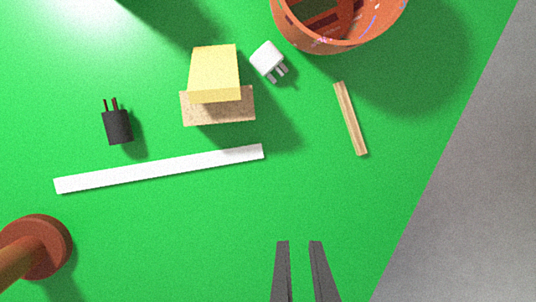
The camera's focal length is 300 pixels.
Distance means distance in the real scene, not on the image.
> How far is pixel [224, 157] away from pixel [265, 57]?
5.8 inches
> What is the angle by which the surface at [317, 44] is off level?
90°
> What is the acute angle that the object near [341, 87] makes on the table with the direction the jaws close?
70°
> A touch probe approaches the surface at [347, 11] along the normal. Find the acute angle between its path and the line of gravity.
0°
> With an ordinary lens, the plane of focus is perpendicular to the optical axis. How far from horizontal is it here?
9°
